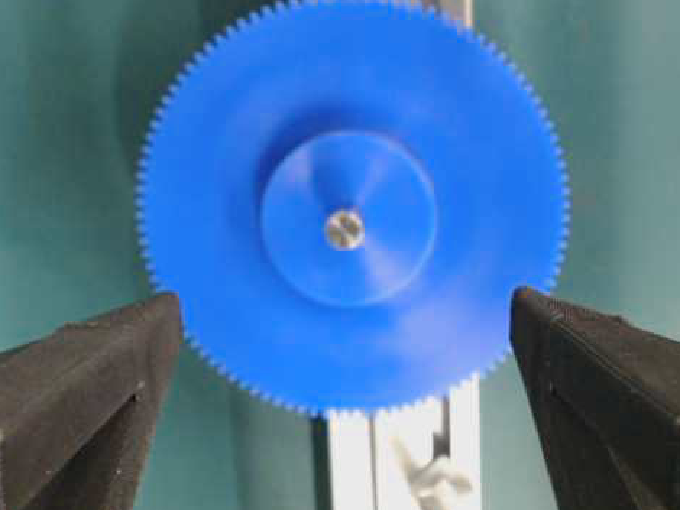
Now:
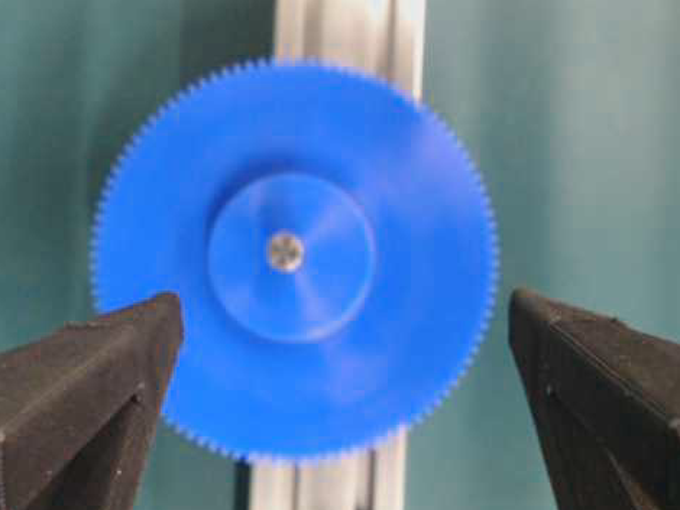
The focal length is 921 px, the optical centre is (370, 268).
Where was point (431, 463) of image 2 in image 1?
[503, 380]
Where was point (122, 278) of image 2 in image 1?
[175, 249]
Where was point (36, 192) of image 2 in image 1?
[68, 138]
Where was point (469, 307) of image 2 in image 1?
[540, 254]
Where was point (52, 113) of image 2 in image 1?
[69, 49]
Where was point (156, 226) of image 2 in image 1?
[204, 193]
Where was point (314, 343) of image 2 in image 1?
[381, 302]
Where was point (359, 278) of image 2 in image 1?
[423, 237]
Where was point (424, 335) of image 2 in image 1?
[494, 286]
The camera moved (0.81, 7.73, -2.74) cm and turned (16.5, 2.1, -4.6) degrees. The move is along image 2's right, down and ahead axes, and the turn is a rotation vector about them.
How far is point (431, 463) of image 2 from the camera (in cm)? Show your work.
Same point in image 1: (503, 380)
Lens distortion: small
Without the rotation = (503, 380) rotated by (-16.5, -2.1, 4.6) degrees = (457, 676)
Shift in y = 676 − 463 = 213 px
Pixels from centre = 676 − 268 = 408 px
Depth = (focal length × move down − pixels from centre × move ahead) ÷ shift = (921 × 7.73 − 408 × (-2.74)) ÷ 213 = (7119.33 − (-1117.92)) ÷ 213 = 8237.25 ÷ 213 = 38.7 cm
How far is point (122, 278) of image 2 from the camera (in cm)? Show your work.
Same point in image 1: (175, 249)
Lens distortion: small
Without the rotation = (175, 249) rotated by (-16.5, -2.1, 4.6) degrees = (123, 503)
Shift in y = 503 − 278 = 225 px
Pixels from centre = 503 − 268 = 235 px
Depth = (focal length × move down − pixels from centre × move ahead) ÷ shift = (921 × 7.73 − 235 × (-2.74)) ÷ 225 = (7119.33 − (-643.9)) ÷ 225 = 7763.23 ÷ 225 = 34.5 cm
